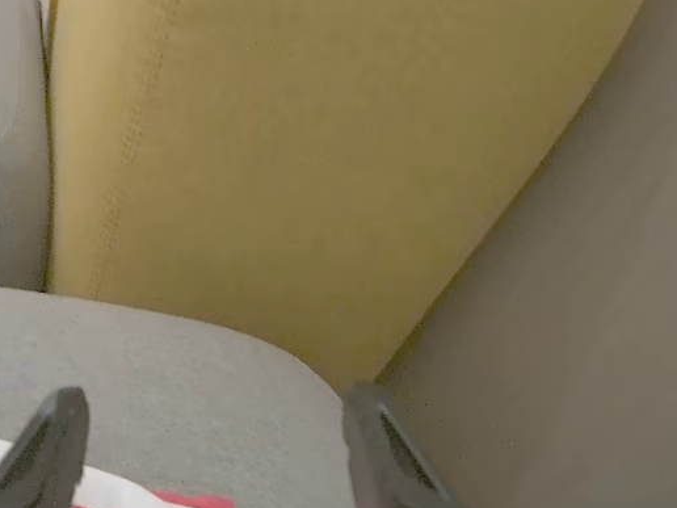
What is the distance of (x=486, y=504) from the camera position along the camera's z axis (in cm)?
51.2

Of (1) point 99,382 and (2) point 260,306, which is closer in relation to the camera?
(1) point 99,382

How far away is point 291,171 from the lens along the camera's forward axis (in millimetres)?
424

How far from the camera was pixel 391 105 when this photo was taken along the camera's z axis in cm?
42.1

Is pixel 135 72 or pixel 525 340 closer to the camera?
pixel 135 72

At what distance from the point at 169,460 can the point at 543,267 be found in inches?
13.35

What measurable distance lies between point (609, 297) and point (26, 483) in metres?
0.441

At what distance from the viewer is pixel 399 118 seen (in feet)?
1.408

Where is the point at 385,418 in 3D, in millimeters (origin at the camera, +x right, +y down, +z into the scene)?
(7, 24, 97)

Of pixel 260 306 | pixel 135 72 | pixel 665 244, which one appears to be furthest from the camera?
pixel 260 306

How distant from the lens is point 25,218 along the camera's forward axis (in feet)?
1.540

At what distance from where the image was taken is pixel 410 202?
47.6cm

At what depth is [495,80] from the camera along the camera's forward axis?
43.6cm

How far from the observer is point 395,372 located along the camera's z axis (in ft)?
2.017

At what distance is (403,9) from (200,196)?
0.155m

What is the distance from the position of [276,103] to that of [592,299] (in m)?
0.248

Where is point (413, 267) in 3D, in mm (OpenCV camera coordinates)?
(56, 11, 523)
